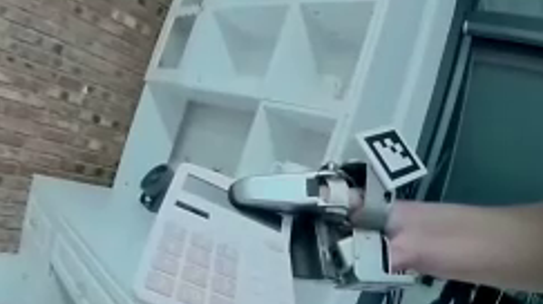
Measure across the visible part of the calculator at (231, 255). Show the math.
Real span ≈ 12.2 cm
Endpoints: (152, 230), (294, 276)
Span in the image = √((294 - 152)² + (276 - 230)²) = 149 px
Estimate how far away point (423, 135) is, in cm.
119.4
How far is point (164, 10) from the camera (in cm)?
152.5
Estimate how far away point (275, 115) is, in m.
1.028
